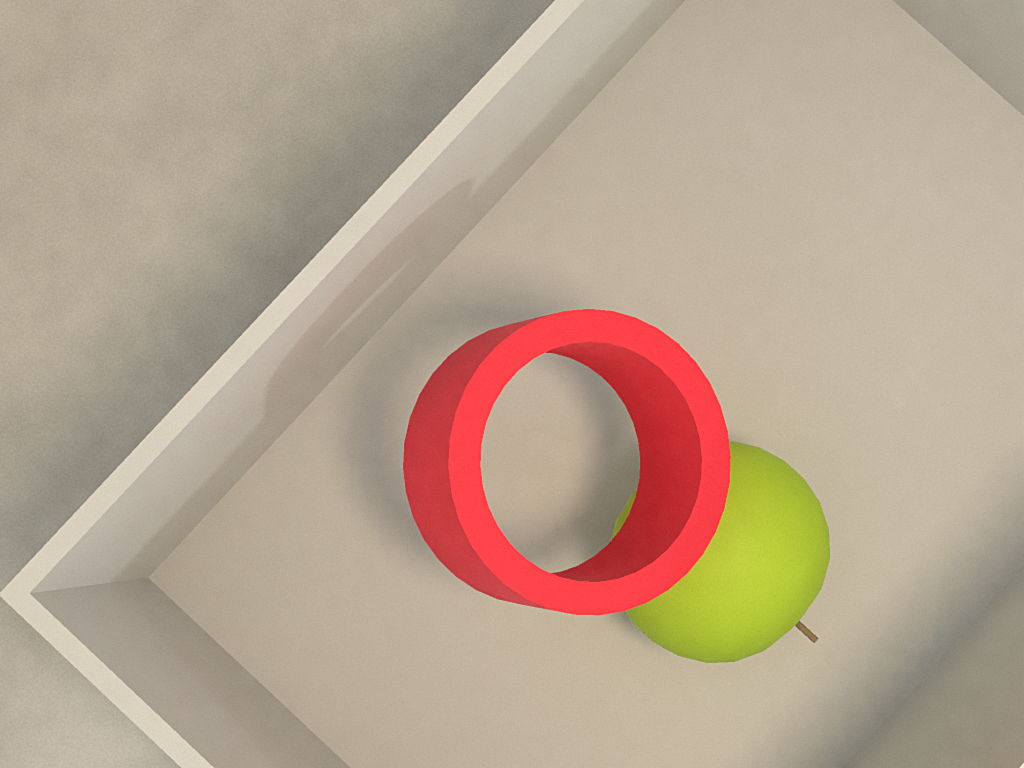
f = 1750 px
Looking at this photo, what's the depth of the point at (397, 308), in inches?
27.0
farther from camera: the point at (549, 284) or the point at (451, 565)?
point at (549, 284)
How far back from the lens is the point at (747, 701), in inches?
26.6
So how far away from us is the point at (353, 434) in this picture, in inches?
27.0
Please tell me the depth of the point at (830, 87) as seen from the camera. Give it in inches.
27.4
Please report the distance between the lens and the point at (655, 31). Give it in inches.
27.4
